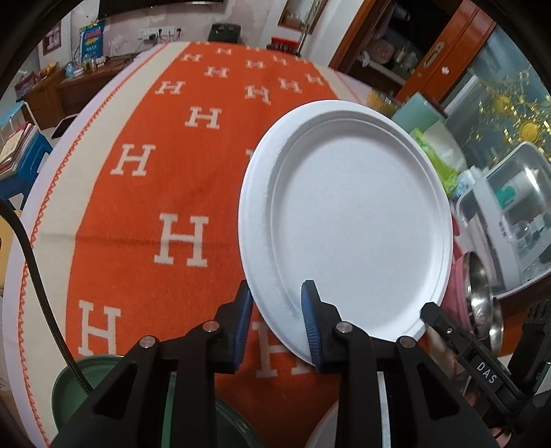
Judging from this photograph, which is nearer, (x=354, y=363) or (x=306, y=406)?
(x=354, y=363)

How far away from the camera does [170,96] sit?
239 mm

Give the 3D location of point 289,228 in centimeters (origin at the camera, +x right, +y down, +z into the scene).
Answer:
(1.0, -0.3, 14.5)

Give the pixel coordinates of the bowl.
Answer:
[480, 296]

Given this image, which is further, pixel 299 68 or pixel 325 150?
pixel 299 68

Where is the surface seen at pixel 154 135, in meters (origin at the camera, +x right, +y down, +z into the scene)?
(-0.139, -0.113, 0.198)

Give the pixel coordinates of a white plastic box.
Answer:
(510, 214)

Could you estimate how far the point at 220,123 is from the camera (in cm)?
23.5

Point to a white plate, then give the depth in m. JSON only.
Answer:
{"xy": [344, 221], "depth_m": 0.159}

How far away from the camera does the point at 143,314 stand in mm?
126

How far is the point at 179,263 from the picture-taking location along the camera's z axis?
0.152 metres

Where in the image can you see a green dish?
(71, 392)

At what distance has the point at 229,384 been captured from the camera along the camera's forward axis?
4.85 inches

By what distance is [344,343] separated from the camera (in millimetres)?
70

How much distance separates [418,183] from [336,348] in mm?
209

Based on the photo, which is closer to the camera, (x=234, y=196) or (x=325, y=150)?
(x=325, y=150)

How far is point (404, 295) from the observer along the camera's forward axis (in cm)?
16.1

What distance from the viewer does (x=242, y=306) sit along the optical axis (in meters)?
0.096

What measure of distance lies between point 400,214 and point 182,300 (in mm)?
204

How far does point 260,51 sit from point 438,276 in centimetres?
64.6

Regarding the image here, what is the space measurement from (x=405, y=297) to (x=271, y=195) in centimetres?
14.9
